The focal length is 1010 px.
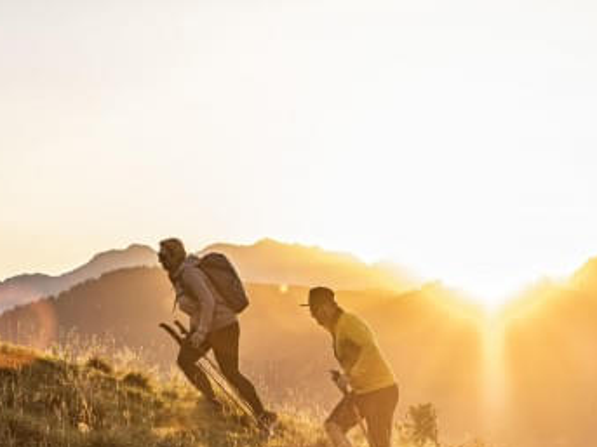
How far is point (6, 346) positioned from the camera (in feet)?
49.0

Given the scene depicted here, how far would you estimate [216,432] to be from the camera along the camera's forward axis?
1341 centimetres

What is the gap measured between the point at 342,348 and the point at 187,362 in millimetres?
2133

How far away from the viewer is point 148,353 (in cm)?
1683

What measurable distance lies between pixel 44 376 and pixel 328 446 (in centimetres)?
396

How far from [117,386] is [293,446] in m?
2.85

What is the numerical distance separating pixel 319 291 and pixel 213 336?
5.16 ft

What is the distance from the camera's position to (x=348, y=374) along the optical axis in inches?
524

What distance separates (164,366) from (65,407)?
4455 mm

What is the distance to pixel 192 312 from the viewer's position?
13.3 meters

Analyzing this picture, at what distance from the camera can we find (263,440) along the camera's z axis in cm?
1341

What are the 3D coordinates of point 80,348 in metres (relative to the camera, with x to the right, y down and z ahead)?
(-3.67, 2.12, 16.77)

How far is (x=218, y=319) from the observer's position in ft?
44.2

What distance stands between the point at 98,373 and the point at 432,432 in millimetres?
65095

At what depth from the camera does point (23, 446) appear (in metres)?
10.2

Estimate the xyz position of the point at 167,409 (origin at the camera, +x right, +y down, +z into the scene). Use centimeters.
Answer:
(-182, 260, 1392)

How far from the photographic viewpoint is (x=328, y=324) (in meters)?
13.4

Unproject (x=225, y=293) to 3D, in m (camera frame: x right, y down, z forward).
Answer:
(-1.00, 0.95, 13.65)
